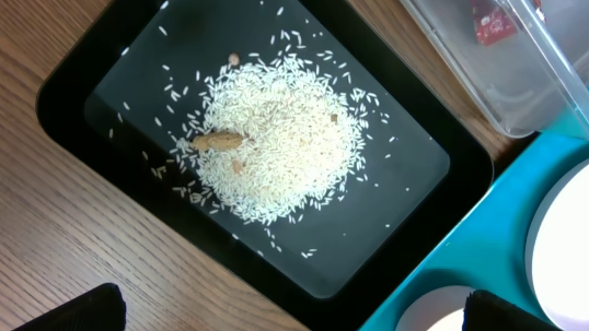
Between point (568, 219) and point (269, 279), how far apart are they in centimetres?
26.9

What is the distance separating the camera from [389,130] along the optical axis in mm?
283

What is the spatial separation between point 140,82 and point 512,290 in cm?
36.5

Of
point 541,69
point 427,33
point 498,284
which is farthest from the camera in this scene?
point 498,284

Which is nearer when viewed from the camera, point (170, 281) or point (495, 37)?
point (495, 37)

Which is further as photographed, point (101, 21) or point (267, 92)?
point (267, 92)

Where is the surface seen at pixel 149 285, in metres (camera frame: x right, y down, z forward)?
(-0.117, 0.097, 0.282)

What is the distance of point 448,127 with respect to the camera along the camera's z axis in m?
0.26

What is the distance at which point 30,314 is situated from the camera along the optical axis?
0.895 ft

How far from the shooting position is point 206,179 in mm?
270

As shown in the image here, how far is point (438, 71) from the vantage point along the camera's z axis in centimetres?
28.4

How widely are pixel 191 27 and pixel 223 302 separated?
0.21m

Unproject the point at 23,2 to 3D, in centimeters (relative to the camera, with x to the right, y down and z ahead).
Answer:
(-17.9, -10.8, 23.7)

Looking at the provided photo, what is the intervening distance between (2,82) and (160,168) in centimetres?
11.8

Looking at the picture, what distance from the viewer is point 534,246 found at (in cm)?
30.4

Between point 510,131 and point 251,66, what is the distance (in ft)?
0.70

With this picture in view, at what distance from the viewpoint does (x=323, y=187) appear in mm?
283

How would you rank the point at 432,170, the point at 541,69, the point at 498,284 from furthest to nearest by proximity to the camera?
the point at 498,284, the point at 432,170, the point at 541,69

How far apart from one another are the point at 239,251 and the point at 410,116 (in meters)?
0.17

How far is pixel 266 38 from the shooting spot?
0.848ft

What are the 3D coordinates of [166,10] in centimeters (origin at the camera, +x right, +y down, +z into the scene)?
(-8.8, -10.7, 24.7)

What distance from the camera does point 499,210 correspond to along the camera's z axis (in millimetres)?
308

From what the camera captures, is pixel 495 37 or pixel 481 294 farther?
pixel 495 37
